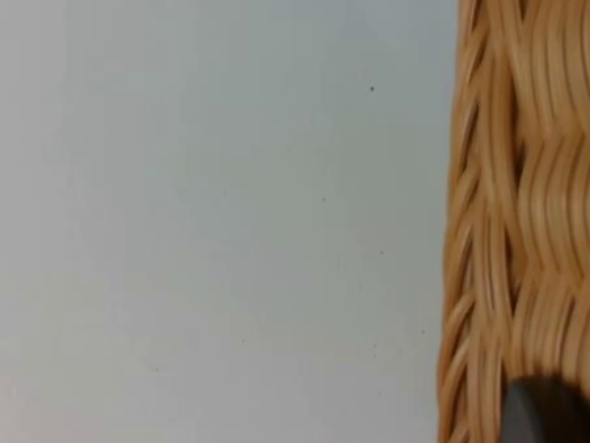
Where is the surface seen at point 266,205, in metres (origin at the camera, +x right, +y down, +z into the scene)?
(-0.009, -0.005, 0.266)

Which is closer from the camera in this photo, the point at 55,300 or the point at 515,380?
the point at 515,380

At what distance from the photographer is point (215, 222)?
0.856 feet

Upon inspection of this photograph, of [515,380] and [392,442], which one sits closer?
[515,380]

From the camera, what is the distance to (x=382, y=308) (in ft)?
0.877

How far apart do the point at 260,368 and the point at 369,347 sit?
0.120 feet

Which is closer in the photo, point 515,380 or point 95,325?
point 515,380

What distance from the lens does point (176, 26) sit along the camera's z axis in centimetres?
27.1

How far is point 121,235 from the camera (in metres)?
0.253

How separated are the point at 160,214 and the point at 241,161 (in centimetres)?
3.2

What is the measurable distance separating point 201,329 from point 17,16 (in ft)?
0.381

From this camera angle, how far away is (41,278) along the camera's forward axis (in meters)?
0.245

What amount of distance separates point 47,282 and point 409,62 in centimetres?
14.6

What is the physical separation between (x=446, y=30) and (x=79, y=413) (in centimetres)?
18.3

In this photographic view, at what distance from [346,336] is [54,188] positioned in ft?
0.342

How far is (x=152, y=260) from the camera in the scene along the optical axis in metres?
0.254

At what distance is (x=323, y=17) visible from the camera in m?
0.285

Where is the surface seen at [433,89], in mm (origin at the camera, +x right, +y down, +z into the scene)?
(50, -48, 289)

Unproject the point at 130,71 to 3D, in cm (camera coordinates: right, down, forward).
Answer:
(-5.4, -4.9, 26.4)

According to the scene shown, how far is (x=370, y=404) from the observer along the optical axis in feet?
0.854

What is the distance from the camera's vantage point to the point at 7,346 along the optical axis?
0.239 m
